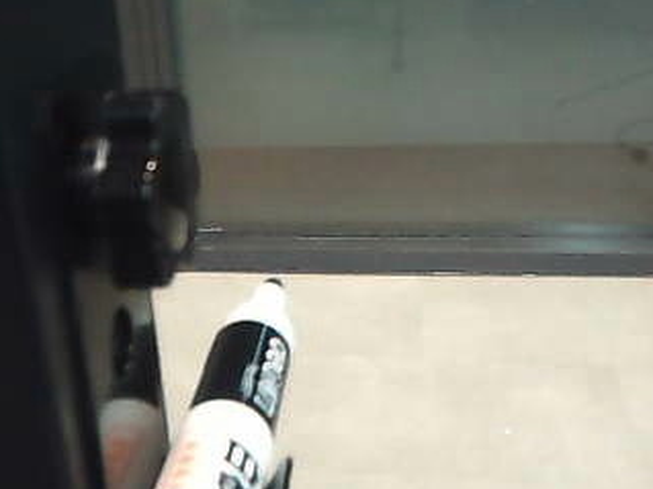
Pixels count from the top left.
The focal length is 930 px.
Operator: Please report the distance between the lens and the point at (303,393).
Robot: 1.56 metres
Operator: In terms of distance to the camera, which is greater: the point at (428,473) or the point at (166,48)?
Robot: The point at (166,48)
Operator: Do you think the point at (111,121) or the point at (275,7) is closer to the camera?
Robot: The point at (111,121)
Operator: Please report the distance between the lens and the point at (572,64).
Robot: 1.72 metres
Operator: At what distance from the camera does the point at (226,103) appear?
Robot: 1.77 metres
